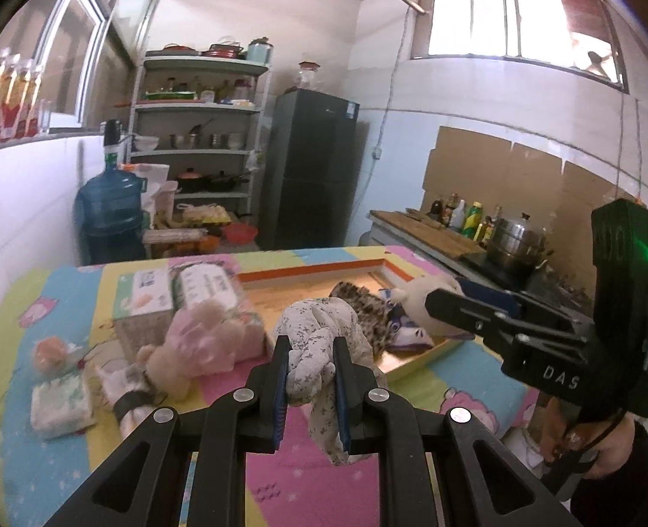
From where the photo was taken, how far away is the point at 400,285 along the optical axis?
48.9 cm

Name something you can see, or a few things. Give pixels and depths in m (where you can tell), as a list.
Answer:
- small tissue pack (61, 405)
- floral cloth toy (319, 325): 0.123 m
- pink plush (198, 346): 0.189 m
- colourful table (310, 488): 0.153 m
- orange-rimmed tray (319, 268): 0.445 m

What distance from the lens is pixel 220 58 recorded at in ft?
4.613

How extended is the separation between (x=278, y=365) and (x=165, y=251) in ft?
3.445

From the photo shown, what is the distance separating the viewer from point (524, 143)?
3.491ft

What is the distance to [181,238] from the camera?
0.945m

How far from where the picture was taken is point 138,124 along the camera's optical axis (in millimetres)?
1526

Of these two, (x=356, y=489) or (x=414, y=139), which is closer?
(x=356, y=489)

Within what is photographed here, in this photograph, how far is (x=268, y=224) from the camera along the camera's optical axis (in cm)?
217.9

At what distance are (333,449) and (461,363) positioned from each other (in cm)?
30.3

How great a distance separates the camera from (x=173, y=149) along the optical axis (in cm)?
158.4

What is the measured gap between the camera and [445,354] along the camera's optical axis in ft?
1.090

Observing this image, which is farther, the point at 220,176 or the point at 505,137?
the point at 220,176

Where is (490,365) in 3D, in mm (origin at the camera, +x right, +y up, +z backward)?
(252, -149, -321)

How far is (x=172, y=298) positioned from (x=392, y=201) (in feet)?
6.483

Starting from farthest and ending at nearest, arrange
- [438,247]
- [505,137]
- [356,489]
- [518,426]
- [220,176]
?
[220,176] → [505,137] → [438,247] → [518,426] → [356,489]

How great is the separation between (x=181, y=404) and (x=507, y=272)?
115.5 cm

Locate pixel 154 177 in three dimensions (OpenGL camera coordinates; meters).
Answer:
(-0.857, 0.454, -1.106)
